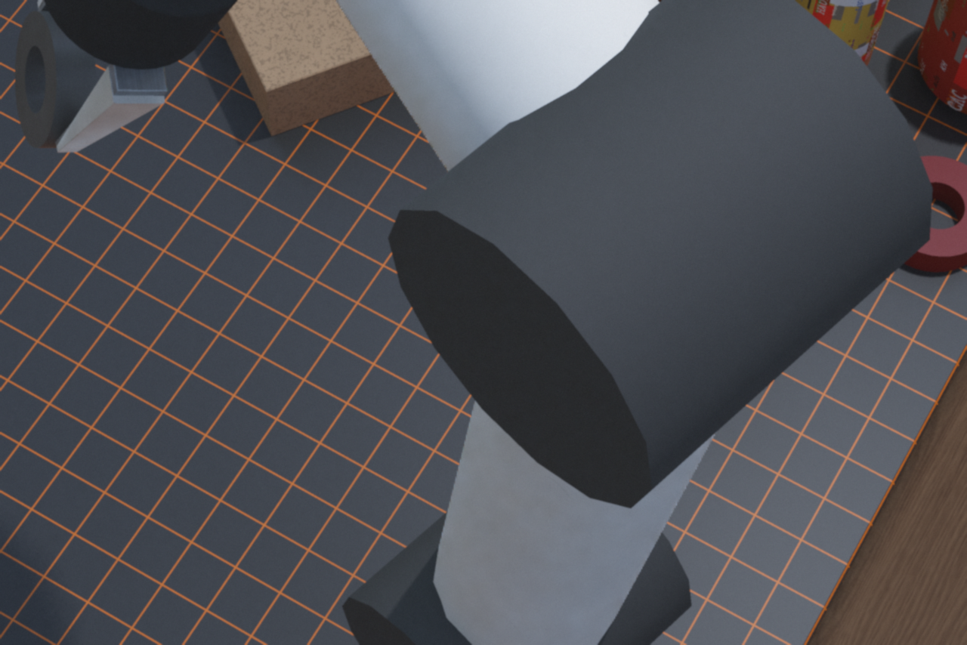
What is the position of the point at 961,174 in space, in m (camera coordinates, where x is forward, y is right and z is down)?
(1.322, 0.282, -0.087)

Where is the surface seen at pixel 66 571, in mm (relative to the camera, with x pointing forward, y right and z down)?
(1217, -227, 135)

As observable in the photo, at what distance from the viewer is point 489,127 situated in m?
0.66

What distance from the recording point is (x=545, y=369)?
63.5cm

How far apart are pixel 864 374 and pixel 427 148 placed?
29.2 cm

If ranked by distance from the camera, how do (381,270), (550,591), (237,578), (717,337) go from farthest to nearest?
1. (381,270)
2. (237,578)
3. (550,591)
4. (717,337)

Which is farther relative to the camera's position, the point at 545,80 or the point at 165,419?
the point at 165,419

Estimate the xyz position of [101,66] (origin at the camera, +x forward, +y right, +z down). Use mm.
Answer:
(1366, -233, -156)

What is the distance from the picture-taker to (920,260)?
1.30 meters

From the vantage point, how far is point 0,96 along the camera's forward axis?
1355mm

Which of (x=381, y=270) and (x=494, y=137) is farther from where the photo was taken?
(x=381, y=270)

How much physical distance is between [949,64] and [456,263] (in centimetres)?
76.4

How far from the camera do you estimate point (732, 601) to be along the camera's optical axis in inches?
47.91

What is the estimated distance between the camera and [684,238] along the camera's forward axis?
61.1 centimetres

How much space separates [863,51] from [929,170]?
0.279 feet

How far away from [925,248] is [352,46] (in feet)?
1.16

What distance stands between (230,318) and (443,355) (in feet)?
2.00

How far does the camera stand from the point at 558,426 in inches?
25.84

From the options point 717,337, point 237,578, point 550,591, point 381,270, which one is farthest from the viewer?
point 381,270

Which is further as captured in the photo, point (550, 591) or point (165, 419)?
point (165, 419)

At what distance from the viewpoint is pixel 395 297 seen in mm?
1298

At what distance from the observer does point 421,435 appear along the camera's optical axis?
4.128 feet

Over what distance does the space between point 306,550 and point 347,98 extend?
287 millimetres
